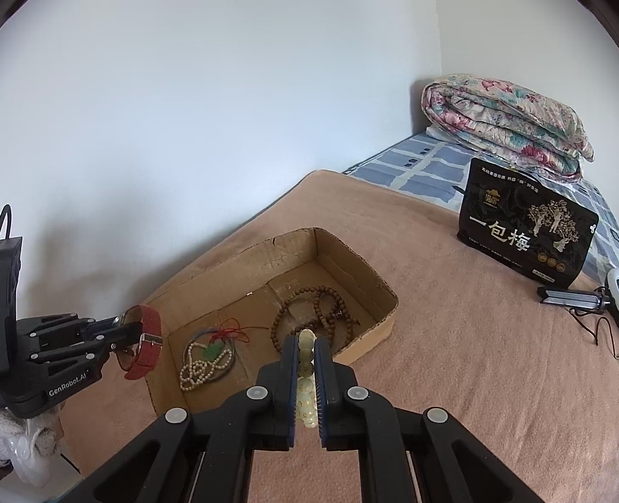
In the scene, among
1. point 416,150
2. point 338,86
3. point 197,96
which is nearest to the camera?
point 197,96

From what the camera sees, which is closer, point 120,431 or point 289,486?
point 289,486

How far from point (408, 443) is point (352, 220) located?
1.389 ft

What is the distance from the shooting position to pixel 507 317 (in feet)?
0.896

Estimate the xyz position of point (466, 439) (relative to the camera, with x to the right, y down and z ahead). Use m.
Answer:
(0.044, 0.050, 0.047)

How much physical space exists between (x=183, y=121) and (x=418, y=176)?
565 mm

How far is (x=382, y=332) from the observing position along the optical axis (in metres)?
0.253

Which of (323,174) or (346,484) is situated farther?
(323,174)

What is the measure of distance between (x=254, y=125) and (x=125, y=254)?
316 mm

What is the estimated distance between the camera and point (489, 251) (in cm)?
36.4

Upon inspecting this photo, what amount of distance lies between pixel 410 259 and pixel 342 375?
32.5 centimetres

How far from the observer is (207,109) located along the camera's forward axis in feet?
1.160

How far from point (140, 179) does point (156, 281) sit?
0.176m

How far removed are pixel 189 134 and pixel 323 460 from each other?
0.460 m

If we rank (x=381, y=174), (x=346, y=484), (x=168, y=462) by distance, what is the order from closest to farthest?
1. (x=168, y=462)
2. (x=346, y=484)
3. (x=381, y=174)

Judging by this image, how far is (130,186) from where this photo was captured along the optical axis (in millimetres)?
307

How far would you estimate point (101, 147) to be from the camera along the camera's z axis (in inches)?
9.79

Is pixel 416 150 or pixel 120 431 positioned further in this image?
pixel 416 150

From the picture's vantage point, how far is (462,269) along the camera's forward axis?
35.0 cm

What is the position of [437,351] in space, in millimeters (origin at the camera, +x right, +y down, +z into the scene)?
(150, 112, 258)

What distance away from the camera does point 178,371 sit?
25.9cm

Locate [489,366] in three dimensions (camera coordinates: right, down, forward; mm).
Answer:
(212, 128, 228)

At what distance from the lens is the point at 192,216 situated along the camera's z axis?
409mm
